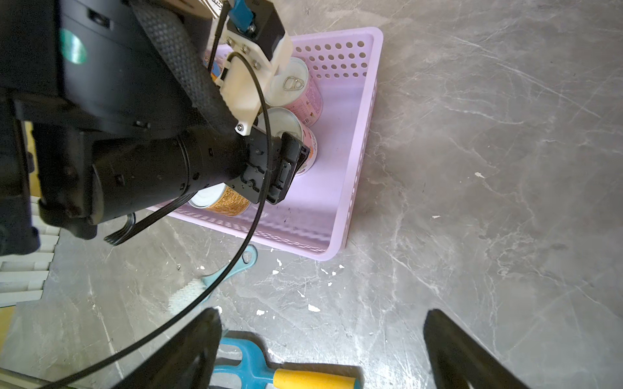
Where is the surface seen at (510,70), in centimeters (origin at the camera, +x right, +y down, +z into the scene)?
(24.4, -14.7, 27.6)

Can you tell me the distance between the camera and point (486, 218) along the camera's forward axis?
245mm

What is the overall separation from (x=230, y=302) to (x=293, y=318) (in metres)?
0.10

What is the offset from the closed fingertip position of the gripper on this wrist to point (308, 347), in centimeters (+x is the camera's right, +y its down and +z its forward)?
(-1.1, 12.6, 17.7)

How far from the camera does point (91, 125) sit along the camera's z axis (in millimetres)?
98

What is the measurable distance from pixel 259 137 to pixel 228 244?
0.22 metres

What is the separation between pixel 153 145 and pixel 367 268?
0.795 ft

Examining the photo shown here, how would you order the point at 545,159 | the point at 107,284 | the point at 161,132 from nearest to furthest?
the point at 161,132 < the point at 545,159 < the point at 107,284

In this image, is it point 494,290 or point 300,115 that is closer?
point 494,290

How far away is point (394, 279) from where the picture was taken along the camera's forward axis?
0.854 feet

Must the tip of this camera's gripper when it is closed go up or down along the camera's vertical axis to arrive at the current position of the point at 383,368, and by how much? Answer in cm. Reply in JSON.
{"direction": "down", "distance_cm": 12.8}

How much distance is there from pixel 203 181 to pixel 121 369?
0.41 metres

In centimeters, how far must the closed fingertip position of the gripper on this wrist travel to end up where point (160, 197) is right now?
11.7

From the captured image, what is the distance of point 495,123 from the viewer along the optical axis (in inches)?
10.47

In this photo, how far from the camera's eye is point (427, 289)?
0.25 m

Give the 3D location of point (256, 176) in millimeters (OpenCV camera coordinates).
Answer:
(-55, -17, 200)

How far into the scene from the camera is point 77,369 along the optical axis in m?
0.38

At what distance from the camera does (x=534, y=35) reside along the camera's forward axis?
0.909ft

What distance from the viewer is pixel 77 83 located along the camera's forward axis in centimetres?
9.0

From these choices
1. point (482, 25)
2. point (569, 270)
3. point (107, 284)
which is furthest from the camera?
point (107, 284)

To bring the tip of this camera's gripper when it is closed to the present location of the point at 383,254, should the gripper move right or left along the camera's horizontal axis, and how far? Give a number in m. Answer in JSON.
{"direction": "right", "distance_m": 0.082}

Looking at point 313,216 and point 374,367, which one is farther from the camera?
point 313,216

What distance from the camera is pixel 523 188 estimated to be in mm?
241

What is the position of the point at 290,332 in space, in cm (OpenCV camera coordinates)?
(-3.4, 16.5, 28.4)

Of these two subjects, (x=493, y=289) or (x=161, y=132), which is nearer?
(x=161, y=132)

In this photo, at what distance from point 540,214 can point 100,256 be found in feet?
2.32

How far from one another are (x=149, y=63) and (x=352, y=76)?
28.5 centimetres
